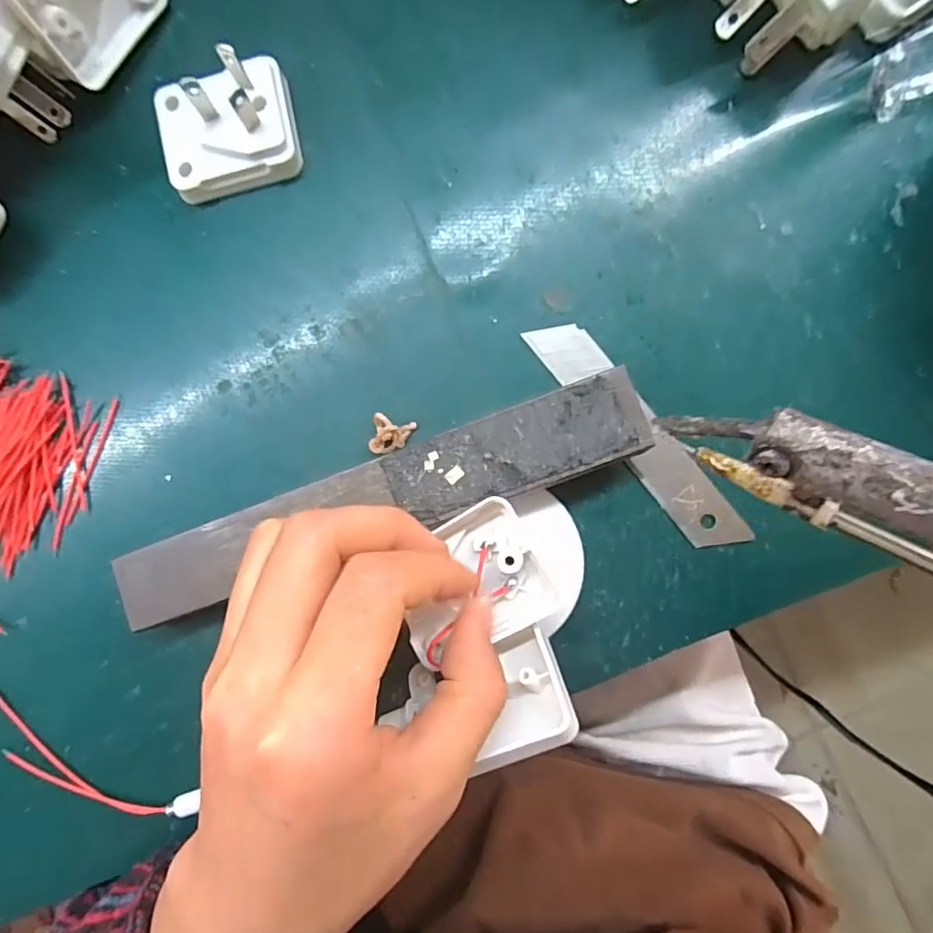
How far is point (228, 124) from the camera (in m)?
0.186
